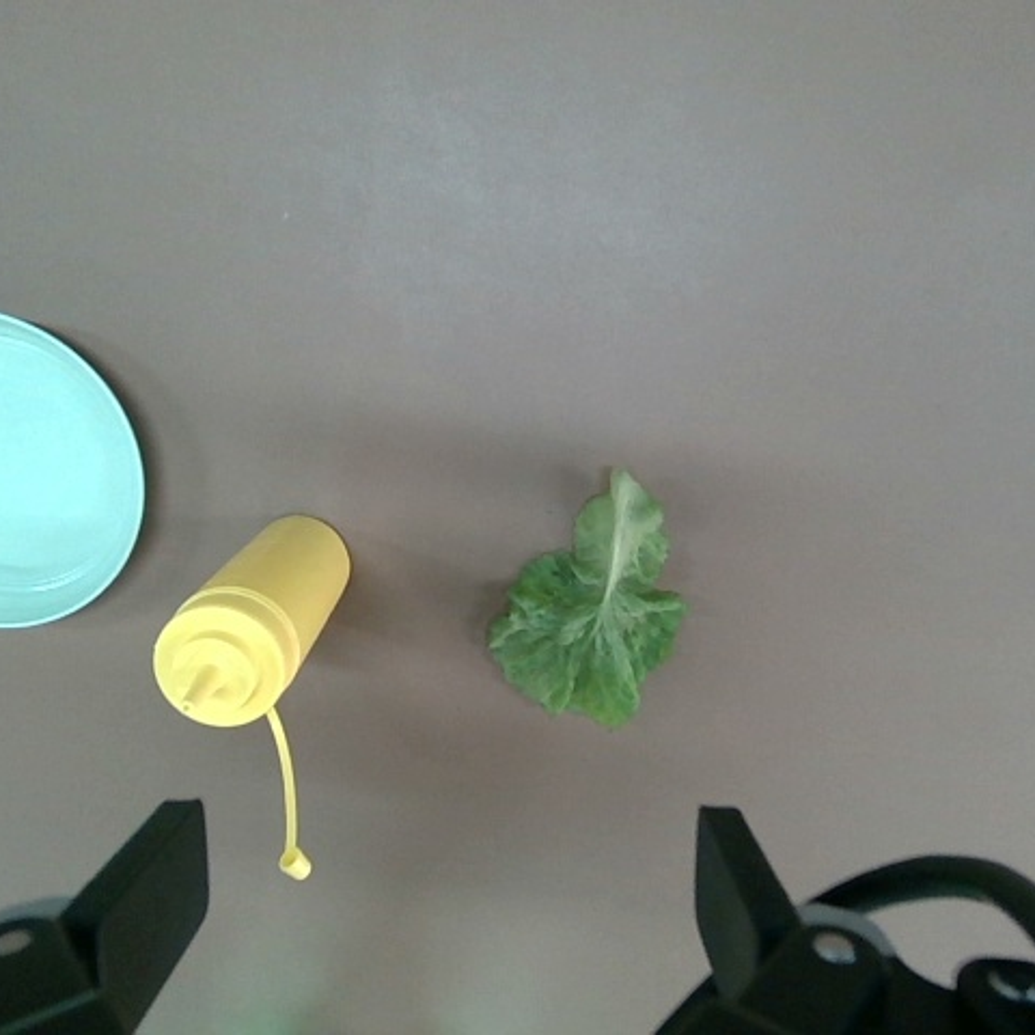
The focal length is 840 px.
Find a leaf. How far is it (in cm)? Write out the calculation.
Position in the image: (587, 624)
Opposite edges: (541, 704), (658, 505)
Size in the image = √((658 - 541)² + (704 - 505)²) = 231 px
Real size ≈ 15.6 cm
Depth = focal length · real size / size in the image = 840 · 15.6 / 231 = 56.7 cm
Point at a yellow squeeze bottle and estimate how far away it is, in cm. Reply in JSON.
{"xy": [233, 647], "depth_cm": 37.3}
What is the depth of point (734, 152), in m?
0.479
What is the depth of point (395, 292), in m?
0.499
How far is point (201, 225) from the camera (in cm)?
49.0
